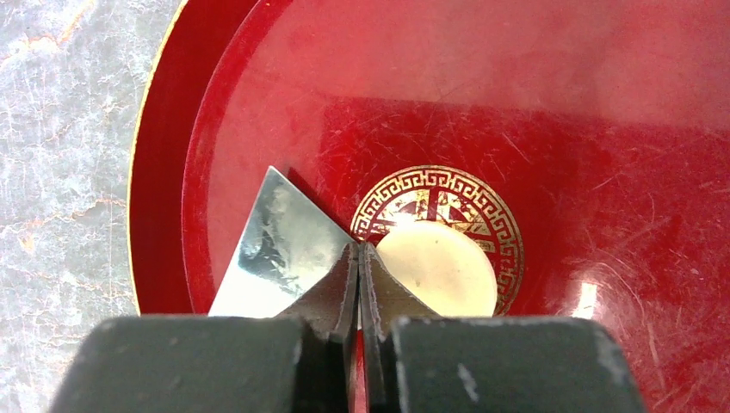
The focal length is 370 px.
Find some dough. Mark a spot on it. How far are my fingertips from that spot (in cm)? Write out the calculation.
Where the fingertips would meet: at (360, 250), depth ≈ 14.9 cm
Dough: at (434, 260), depth ≈ 14.2 cm
Ahead = object depth - fingertip depth = 14.2 - 14.9 = -0.7 cm
Right of the fingertips ≈ 2.8 cm
Down from the fingertips ≈ 0.3 cm
Total distance = √(ahead² + right² + down²) = √((-0.7)² + 2.8² + 0.3²) = 2.9 cm
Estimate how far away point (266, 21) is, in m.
0.172
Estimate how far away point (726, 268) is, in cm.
10.9
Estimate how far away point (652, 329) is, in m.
0.117
